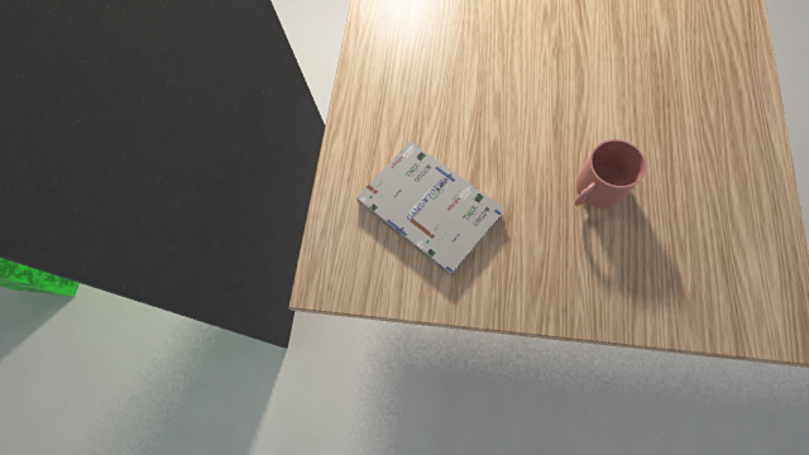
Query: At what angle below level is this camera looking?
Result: Approximately 69 degrees
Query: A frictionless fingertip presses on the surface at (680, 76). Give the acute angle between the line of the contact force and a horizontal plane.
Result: Approximately 90 degrees
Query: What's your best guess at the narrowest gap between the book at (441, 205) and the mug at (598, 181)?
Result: Approximately 4 in
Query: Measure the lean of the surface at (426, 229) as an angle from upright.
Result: Approximately 90 degrees
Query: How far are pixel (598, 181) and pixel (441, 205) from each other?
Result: Approximately 10 in
